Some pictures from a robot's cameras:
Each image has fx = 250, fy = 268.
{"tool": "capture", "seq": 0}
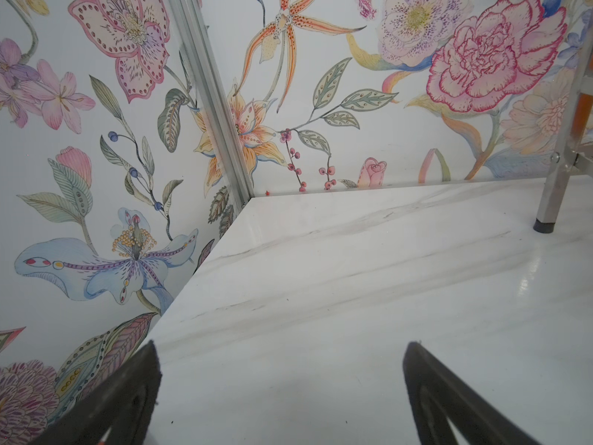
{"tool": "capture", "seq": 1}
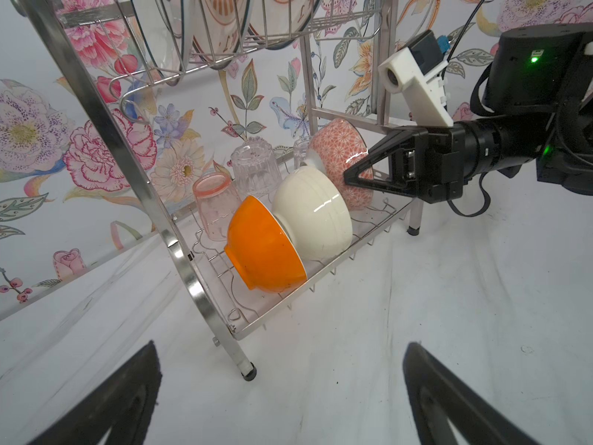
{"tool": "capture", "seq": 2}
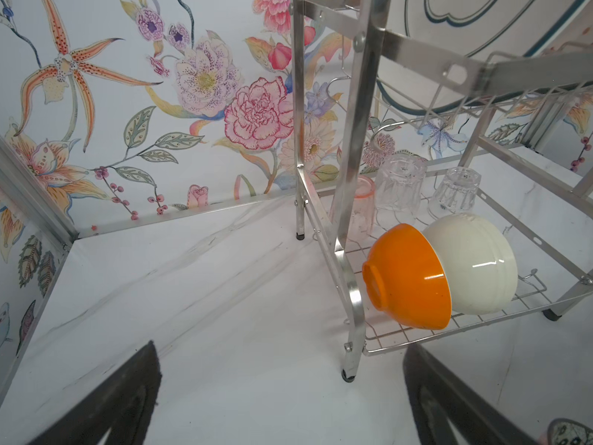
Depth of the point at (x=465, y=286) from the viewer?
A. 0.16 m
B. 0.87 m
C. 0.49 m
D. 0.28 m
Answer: D
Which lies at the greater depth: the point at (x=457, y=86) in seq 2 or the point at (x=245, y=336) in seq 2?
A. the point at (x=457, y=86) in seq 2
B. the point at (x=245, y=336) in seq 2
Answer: B
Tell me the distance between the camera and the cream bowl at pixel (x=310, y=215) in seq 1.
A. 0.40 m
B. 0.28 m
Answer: B
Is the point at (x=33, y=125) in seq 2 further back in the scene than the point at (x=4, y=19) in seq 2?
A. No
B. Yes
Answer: B
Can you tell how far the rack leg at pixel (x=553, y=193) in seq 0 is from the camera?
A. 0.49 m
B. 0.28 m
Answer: B
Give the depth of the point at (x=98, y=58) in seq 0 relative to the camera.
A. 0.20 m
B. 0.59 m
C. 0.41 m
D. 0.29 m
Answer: D
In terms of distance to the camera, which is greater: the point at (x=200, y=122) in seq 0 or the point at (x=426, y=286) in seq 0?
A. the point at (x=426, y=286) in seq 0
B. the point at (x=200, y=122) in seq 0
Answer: B
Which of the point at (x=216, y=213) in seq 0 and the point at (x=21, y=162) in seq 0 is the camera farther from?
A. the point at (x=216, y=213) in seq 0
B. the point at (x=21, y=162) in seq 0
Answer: A
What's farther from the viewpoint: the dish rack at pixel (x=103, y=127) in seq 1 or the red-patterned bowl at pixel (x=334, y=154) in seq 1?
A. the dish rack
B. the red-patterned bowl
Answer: B
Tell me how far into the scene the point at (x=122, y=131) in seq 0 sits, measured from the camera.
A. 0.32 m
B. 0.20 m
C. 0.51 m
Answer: A
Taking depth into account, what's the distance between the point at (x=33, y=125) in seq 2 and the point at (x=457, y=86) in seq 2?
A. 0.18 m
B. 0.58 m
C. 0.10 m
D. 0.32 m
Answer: B
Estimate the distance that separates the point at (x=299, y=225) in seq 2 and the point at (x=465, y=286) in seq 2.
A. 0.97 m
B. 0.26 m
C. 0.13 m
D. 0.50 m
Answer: B
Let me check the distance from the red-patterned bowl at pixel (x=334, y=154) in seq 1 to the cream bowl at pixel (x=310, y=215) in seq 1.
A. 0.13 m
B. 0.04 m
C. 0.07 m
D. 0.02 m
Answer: C
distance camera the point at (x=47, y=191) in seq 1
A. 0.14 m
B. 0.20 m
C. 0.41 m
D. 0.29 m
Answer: C
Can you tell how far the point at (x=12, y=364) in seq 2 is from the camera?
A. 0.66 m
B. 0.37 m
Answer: B
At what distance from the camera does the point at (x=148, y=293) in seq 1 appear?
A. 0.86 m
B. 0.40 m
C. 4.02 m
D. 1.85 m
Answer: B
